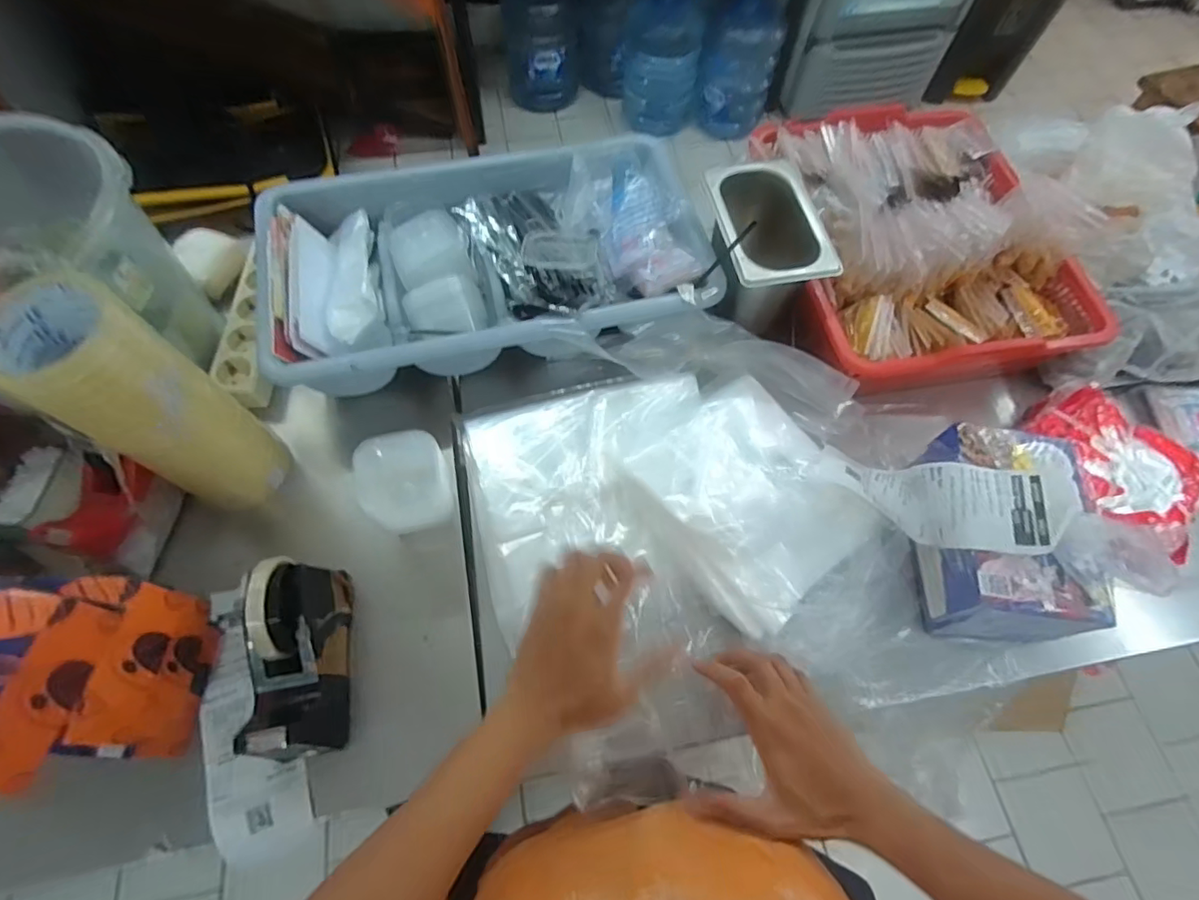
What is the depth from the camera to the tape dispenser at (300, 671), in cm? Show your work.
Edges: (302, 563), (290, 759)
Physical size parallel to the image plane ~ 16.8 cm
Size in pixels = sqrt((302 - 290)**2 + (759 - 563)**2) = 196 px
Focal length ~ 570 px
Distance = focal length * physical size / size in pixels = 570 * 16.8 / 196 = 48.9 cm
